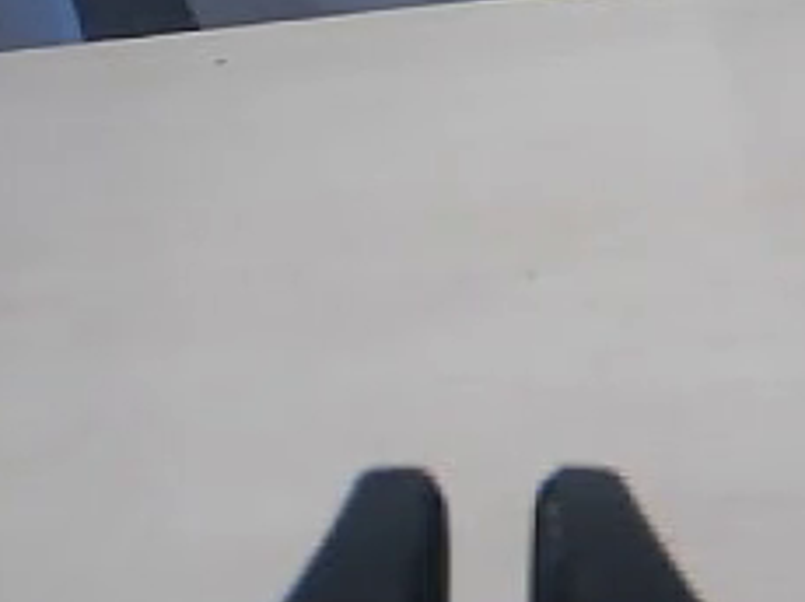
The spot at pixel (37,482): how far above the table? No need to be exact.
0 cm
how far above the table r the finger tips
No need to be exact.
19 cm
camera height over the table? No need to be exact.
28 cm
